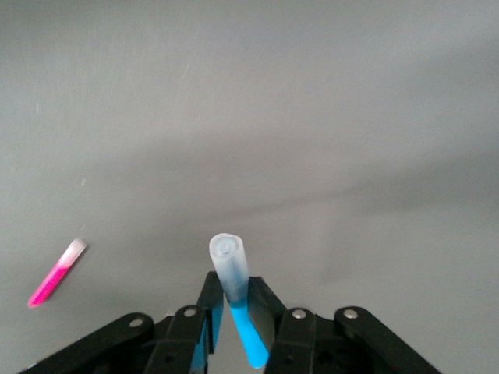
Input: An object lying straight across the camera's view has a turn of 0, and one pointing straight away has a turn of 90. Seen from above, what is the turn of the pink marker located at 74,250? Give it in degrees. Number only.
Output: 48
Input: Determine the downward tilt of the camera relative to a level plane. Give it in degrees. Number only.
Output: 66
